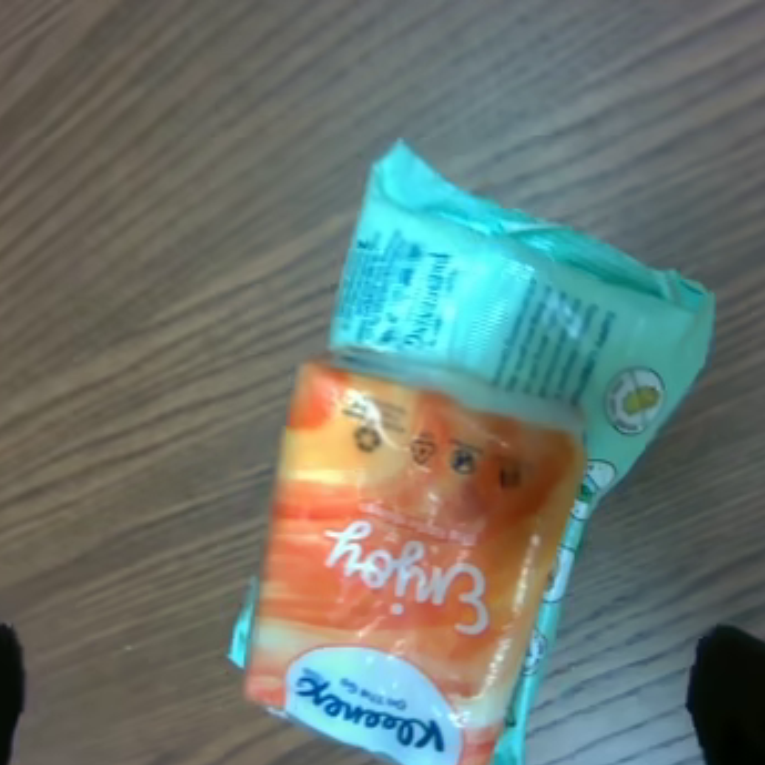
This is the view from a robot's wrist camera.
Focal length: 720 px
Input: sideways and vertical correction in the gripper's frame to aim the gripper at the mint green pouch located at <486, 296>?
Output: The gripper should go 2.4 centimetres right and 3.0 centimetres up.
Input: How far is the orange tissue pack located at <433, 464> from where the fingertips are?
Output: Estimated at 4.0 centimetres.
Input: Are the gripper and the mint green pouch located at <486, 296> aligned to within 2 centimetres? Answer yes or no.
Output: No
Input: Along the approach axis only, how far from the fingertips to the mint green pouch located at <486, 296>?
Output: 6.5 centimetres ahead.
